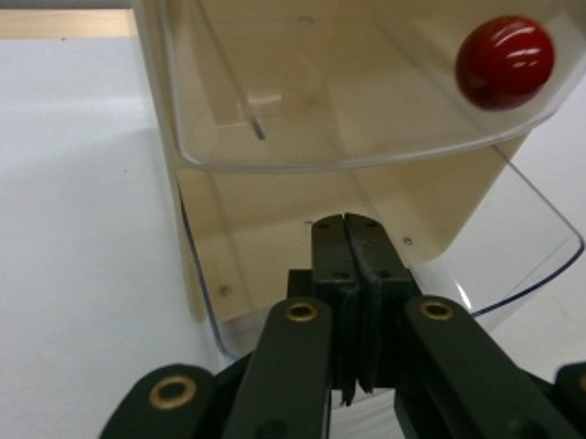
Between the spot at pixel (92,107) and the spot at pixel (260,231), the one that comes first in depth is the spot at pixel (260,231).
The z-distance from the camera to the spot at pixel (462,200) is 175 millimetres.
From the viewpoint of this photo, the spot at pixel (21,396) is 151 millimetres away.
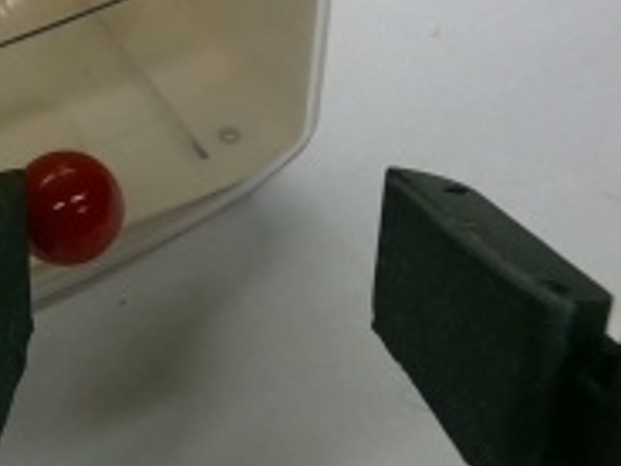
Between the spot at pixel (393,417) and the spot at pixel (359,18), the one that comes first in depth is the spot at pixel (393,417).
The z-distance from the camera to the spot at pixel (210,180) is 162 millimetres.
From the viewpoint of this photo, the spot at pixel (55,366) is 149 millimetres away.
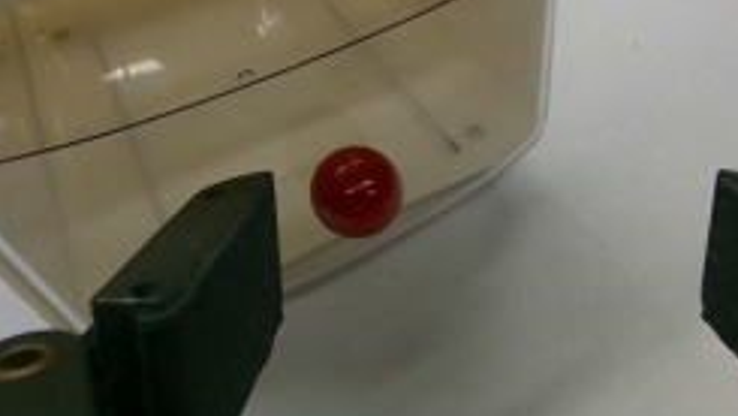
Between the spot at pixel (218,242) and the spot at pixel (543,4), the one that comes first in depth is the spot at pixel (218,242).
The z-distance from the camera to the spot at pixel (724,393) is 143 millimetres.
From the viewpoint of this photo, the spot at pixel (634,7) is 237 millimetres away.
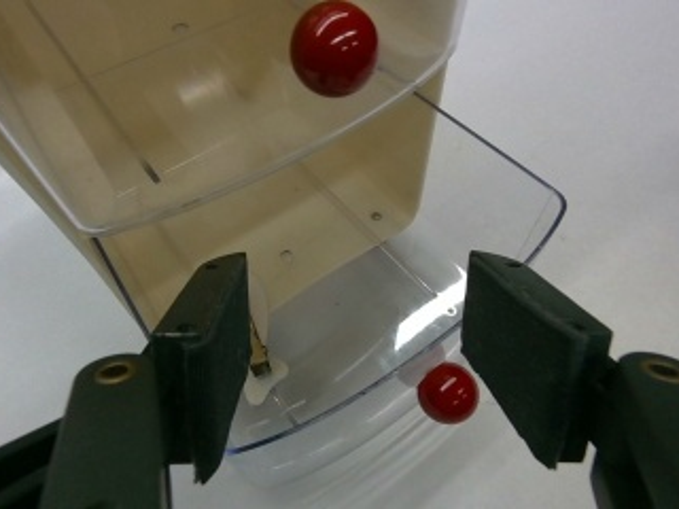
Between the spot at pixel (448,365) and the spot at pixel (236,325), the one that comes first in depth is the spot at pixel (236,325).
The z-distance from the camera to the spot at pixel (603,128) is 276 millimetres.
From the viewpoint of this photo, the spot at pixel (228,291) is 82 millimetres away.
